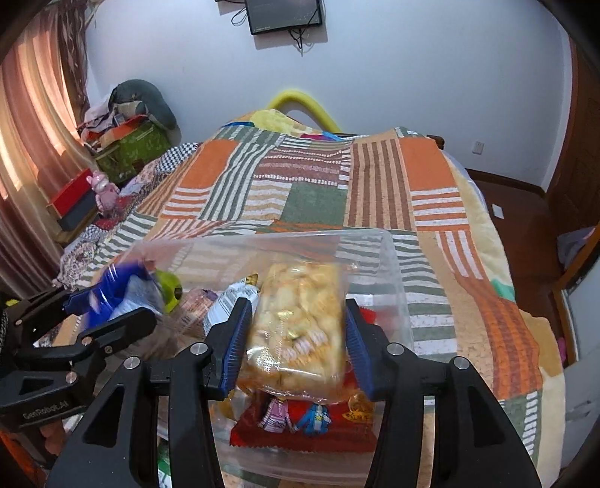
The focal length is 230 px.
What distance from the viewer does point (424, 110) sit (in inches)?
41.42

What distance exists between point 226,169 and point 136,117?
1.26 metres

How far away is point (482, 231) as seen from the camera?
29.4cm

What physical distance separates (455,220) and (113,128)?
5.586 feet

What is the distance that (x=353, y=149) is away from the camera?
51.0 cm

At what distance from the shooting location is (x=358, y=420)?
0.343 ft

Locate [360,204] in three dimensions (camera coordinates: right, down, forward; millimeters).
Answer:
(123, -82, 405)

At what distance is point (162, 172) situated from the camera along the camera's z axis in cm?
86.9

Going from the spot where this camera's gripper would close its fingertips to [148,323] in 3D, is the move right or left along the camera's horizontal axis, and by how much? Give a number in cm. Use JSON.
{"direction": "left", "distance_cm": 8.8}

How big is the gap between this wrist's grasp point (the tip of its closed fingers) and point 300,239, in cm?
6.2

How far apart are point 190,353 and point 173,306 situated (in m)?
0.16

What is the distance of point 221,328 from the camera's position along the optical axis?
0.282 feet

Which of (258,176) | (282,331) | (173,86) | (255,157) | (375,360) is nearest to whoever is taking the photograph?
(375,360)

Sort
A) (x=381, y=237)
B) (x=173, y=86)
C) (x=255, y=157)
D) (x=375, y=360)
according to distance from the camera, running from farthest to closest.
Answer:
1. (x=173, y=86)
2. (x=255, y=157)
3. (x=381, y=237)
4. (x=375, y=360)

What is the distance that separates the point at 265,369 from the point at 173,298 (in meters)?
0.16

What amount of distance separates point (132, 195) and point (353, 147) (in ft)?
2.94

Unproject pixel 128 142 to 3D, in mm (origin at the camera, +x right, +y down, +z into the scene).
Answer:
(-1061, -690, 1099)

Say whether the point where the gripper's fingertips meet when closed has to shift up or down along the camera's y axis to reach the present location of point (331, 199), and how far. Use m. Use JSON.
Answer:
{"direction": "up", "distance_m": 0.129}

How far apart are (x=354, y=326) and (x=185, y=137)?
183.6 centimetres

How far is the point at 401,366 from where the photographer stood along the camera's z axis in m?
0.06

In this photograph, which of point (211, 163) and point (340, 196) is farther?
point (211, 163)

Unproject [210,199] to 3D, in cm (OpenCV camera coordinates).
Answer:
(-18.2, -11.1, 48.3)

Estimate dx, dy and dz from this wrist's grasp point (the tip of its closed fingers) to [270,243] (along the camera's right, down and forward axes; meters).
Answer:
(-0.019, -0.041, 0.052)

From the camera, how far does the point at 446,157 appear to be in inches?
15.68

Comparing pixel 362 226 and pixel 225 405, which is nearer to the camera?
pixel 225 405

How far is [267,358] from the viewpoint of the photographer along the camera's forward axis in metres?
0.09

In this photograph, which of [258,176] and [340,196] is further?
[258,176]
